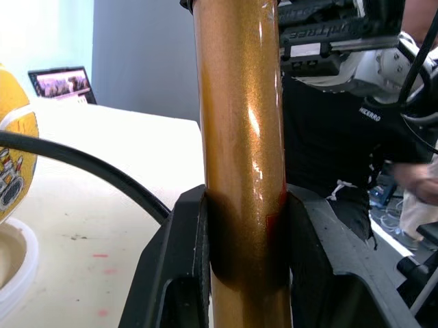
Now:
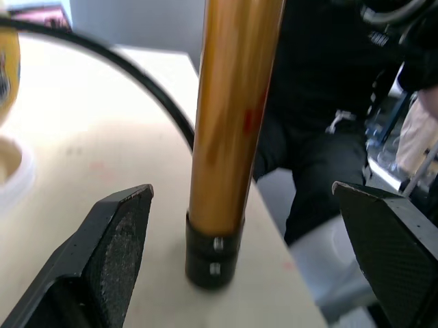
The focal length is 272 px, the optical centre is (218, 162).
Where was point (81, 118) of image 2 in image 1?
[90, 196]
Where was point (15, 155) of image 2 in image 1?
[20, 244]
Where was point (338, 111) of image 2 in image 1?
[339, 181]
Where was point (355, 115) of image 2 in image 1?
[356, 186]
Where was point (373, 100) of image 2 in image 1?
[372, 169]
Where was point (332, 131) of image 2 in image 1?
[334, 198]
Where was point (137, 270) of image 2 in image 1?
on the gripper
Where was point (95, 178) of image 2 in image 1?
[97, 271]
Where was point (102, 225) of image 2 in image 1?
on the gripper
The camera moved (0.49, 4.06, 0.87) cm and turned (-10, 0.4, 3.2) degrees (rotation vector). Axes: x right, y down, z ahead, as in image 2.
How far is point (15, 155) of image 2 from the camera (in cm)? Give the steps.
Same point in image 1: (20, 244)
Lens distortion: small
With the camera's turn undone = (20, 244) rotated by (10, -0.4, -3.2) degrees = (28, 205)
Disparity in y = 205 − 155 = 50 px
Pixels from centre = 205 − 162 = 43 px
Depth = (focal length × move down − pixels from centre × move ahead) / disparity = (272 × 4.06 − 43 × 0.87) / 50 = (1104.32 − 37.41) / 50 = 1066.91 / 50 = 21.3 cm
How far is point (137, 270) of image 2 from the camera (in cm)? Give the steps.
Same point in image 1: it moves with the camera, so can't triangulate
Depth ≈ 8.3 cm
